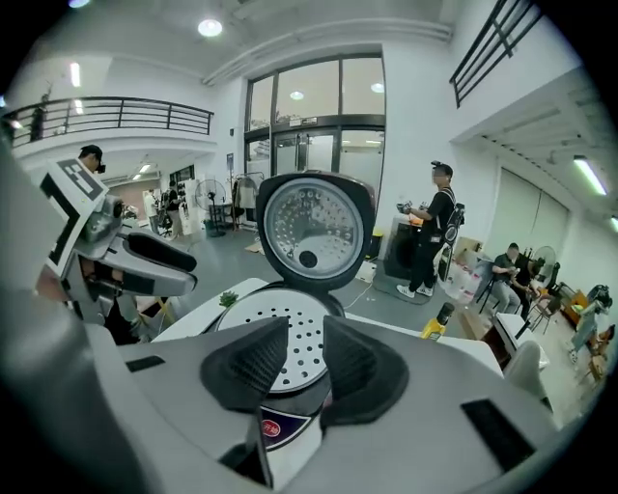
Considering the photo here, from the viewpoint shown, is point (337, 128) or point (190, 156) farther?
point (190, 156)

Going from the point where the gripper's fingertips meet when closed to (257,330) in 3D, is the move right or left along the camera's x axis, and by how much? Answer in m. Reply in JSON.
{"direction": "left", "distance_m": 0.023}

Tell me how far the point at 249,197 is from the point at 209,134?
2.687 metres

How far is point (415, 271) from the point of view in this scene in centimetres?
153.4

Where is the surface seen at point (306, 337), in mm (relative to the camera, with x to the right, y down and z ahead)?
(1, 199, 282)

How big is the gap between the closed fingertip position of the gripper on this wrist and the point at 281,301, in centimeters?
26.9

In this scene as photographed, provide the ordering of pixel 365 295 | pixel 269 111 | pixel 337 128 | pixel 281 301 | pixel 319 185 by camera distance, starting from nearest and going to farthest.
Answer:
pixel 319 185 < pixel 281 301 < pixel 365 295 < pixel 337 128 < pixel 269 111

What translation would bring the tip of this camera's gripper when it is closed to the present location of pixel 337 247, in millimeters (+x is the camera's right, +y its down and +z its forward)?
(75, -46, 205)

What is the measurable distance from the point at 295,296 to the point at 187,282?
26.7 centimetres

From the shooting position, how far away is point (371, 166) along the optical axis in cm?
255.8

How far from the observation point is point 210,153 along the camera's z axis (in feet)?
11.814

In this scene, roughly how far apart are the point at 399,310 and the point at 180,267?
196.1cm

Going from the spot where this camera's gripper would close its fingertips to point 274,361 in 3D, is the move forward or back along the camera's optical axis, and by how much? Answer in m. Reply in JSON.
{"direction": "back", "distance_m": 0.027}

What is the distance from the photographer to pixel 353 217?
0.267 metres

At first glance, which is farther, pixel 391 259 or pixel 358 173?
pixel 358 173

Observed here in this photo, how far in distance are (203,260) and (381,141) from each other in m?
4.019

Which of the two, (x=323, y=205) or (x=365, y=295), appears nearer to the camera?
(x=323, y=205)

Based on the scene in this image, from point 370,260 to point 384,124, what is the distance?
2634mm

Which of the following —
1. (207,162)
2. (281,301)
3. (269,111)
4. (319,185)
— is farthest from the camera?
(207,162)

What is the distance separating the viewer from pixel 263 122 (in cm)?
305.7

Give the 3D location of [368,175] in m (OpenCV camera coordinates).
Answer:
(1.248, -1.394, 2.642)

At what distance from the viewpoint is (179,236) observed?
3.223 metres

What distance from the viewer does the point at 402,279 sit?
79.17 inches

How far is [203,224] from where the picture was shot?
3891mm

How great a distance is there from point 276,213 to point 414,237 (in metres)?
2.161

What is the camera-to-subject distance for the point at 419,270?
1483mm

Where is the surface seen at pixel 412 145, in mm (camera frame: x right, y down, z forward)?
(1875, -1749, 1932)
